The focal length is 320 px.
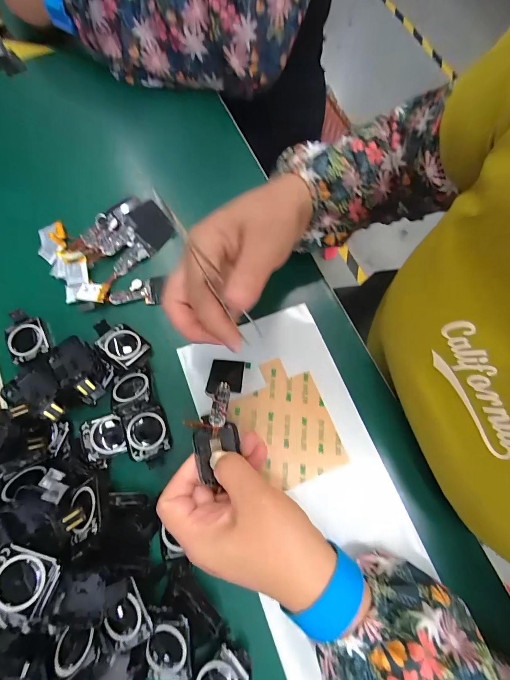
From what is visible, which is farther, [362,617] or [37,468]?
[37,468]

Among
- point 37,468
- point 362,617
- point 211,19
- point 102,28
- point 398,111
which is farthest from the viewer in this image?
point 102,28

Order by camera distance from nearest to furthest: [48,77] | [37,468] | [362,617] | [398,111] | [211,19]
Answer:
1. [362,617]
2. [37,468]
3. [398,111]
4. [211,19]
5. [48,77]

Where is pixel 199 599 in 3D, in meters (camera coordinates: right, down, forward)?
(-0.037, 0.175, 0.215)

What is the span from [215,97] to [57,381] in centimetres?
37.2

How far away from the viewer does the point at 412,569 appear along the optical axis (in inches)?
8.30

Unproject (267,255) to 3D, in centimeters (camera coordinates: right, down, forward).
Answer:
(0.8, -5.2, 19.8)

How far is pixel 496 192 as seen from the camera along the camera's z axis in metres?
0.180

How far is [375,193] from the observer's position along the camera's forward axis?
29.1 cm

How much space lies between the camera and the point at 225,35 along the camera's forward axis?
322 mm

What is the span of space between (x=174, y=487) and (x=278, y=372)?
0.122 metres

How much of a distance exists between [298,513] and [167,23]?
0.474 m

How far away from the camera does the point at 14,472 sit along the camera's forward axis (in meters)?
0.214

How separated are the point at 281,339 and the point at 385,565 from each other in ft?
0.590

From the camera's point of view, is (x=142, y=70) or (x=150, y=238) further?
(x=142, y=70)

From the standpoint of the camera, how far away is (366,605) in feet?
0.580

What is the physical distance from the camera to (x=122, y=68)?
37.4cm

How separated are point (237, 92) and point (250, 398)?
364 millimetres

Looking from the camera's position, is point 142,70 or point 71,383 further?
point 142,70

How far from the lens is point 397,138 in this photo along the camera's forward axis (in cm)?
28.4

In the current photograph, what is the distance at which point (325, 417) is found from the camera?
10.55 inches

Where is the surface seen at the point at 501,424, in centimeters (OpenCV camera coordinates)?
(14.3, 4.9, 18.5)

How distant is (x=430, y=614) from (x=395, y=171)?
1.061 ft
